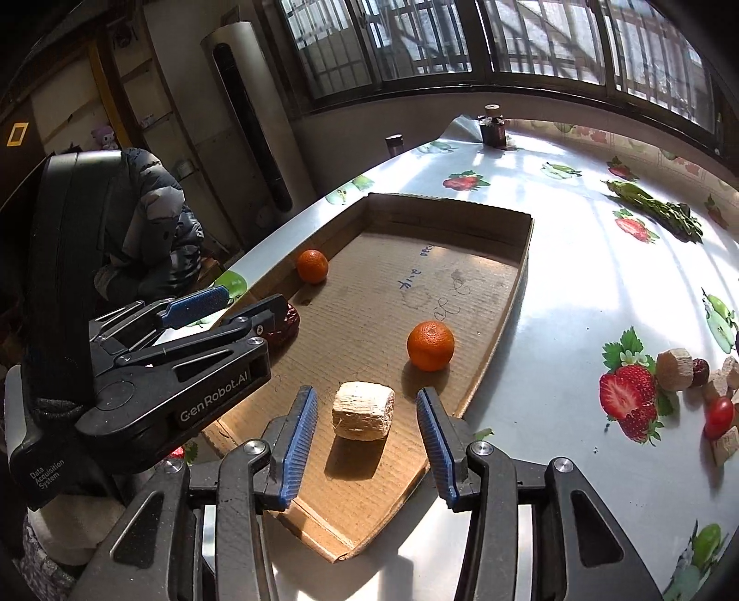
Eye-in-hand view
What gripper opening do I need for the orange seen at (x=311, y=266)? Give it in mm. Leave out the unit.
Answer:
32
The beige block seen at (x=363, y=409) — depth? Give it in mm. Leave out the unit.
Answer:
146
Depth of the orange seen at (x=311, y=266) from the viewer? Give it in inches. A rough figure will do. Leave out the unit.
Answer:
10
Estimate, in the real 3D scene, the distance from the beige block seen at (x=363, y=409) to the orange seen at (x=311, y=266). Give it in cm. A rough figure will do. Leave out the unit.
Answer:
16
